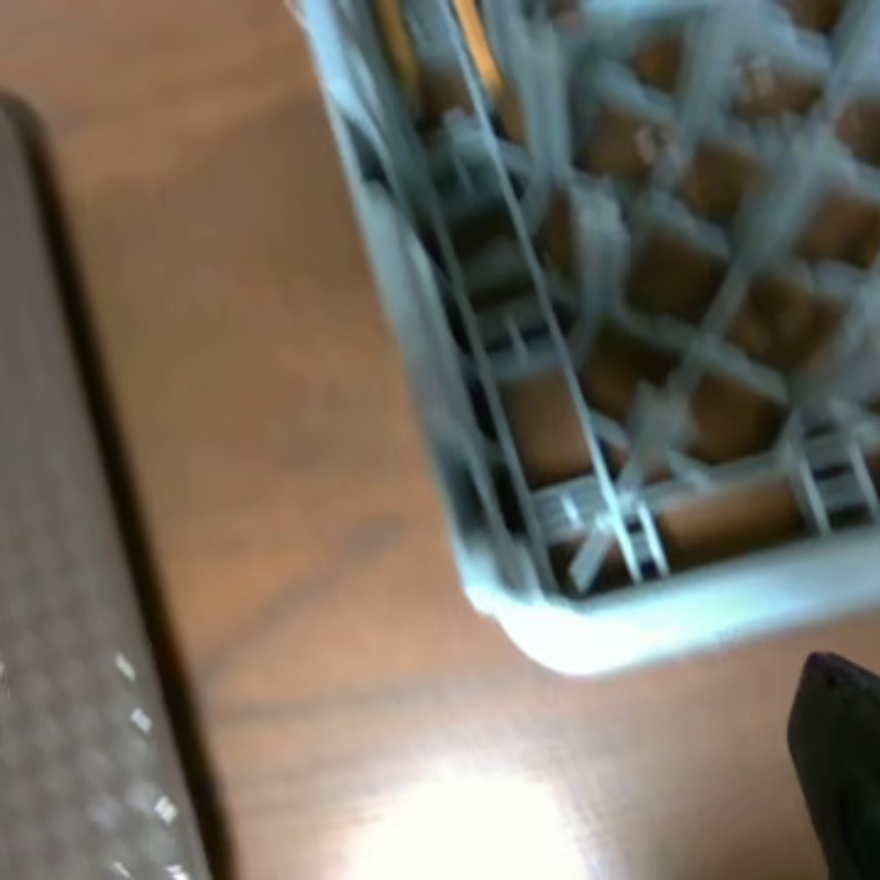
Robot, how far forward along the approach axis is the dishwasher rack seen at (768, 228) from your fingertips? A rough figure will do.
8 inches.

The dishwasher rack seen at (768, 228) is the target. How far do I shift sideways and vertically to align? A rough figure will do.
5 inches to the right, 1 inch up.

